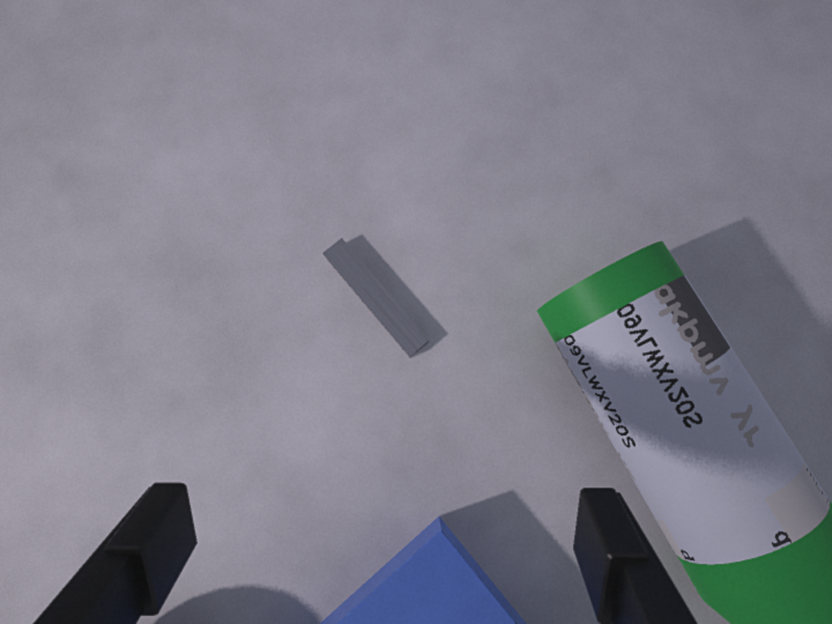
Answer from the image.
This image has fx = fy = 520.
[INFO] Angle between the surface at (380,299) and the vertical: 90°
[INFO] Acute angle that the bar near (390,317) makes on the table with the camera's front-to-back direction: 36°
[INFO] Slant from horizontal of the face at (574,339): 65°
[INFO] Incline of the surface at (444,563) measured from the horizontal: 0°
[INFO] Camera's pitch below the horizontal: 78°
